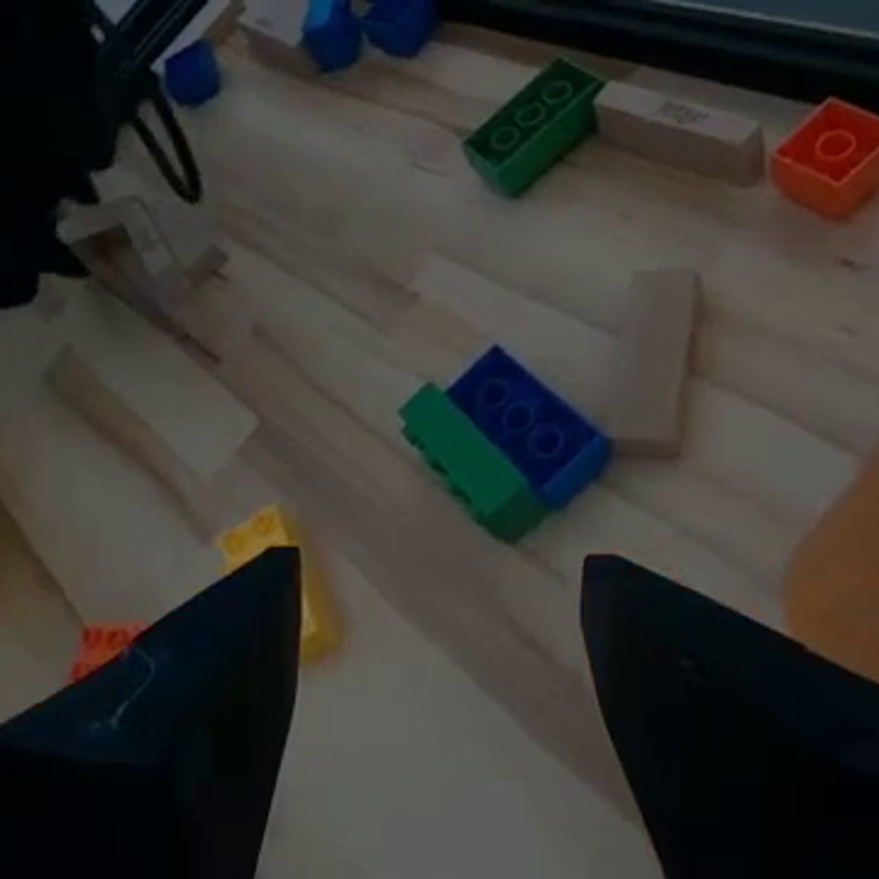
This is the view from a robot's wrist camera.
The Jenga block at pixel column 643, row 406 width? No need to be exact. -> roughly 1 in
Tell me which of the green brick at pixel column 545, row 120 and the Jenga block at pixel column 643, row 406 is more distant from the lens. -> the green brick
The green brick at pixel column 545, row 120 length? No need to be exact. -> roughly 3 in
